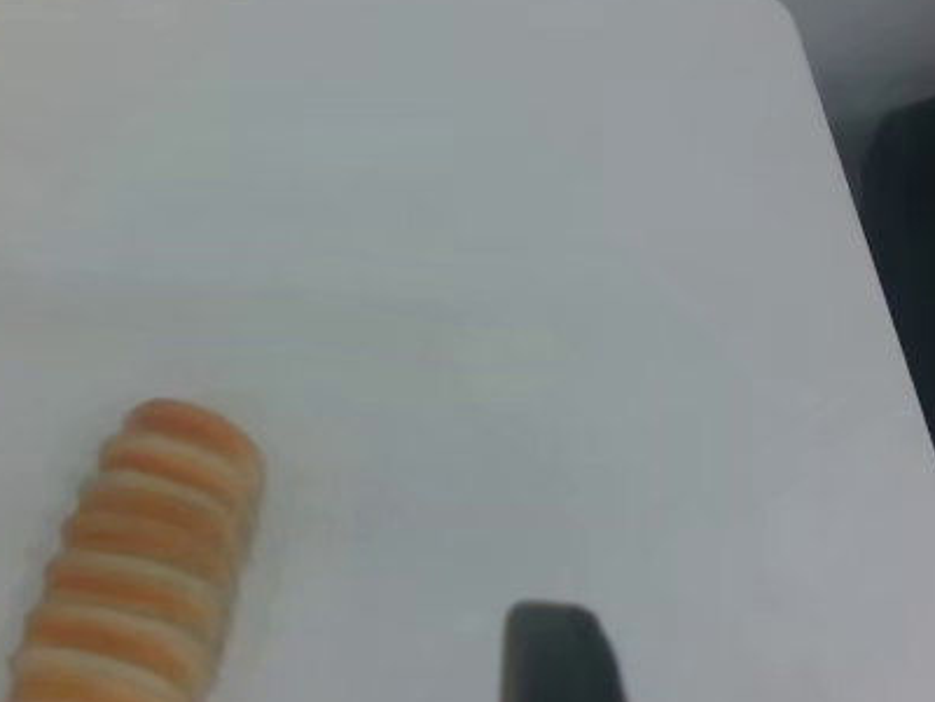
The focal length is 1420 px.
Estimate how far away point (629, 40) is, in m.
0.678
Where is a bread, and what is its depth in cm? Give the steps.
Location: (113, 663)
Edge pixels: (44, 582), (224, 642)
Size in the image = sqrt((224 - 44)**2 + (642 - 582)**2) = 190 px
Real size ~ 6.3 cm
Distance = focal length * real size / size in the image = 1420 * 6.3 / 190 = 47.1 cm
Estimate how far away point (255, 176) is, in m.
0.616
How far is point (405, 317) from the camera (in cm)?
58.0
